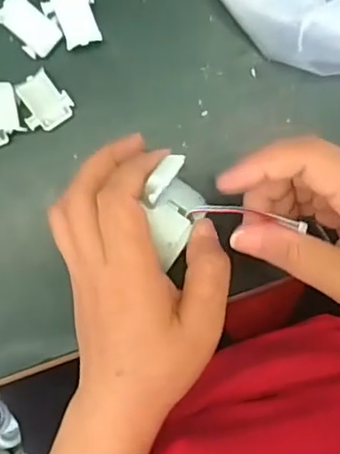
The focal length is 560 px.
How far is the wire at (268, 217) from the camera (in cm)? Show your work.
Edges: (187, 211), (309, 226)
Real size ≈ 6.4 cm
Size in the image = √((309 - 187)² + (226 - 211)²) = 123 px
Distance = focal length · real size / size in the image = 560 · 6.4 / 123 = 29.1 cm
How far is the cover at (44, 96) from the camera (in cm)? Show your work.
Edges: (26, 78), (58, 127)
Real size ≈ 3.5 cm
Size in the image = √((58 - 26)² + (127 - 78)²) = 59 px
Distance = focal length · real size / size in the image = 560 · 3.5 / 59 = 33.2 cm
